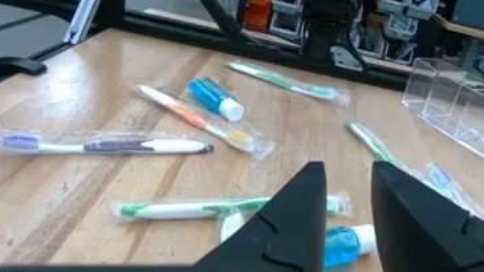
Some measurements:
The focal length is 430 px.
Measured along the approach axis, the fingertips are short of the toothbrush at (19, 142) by 23.3 centimeters.
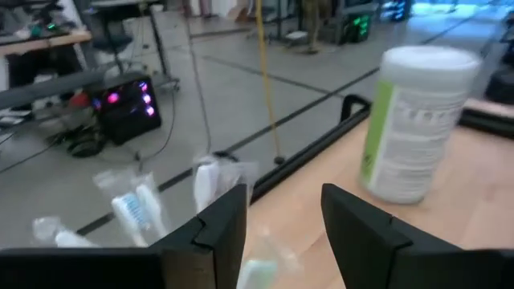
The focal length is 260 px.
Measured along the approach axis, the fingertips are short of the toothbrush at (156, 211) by 7.5 centimeters.
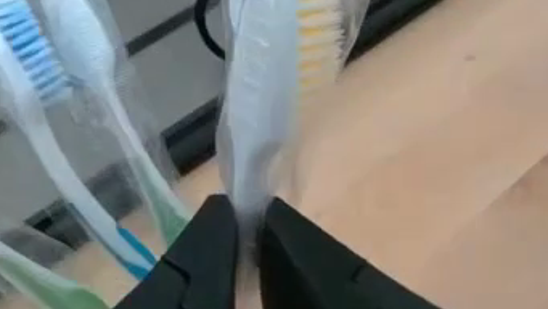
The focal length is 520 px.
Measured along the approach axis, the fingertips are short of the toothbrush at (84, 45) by 3.7 centimeters.
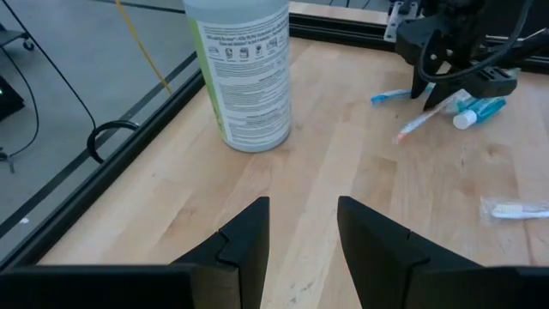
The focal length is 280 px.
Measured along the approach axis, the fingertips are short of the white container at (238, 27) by 18.7 centimeters.
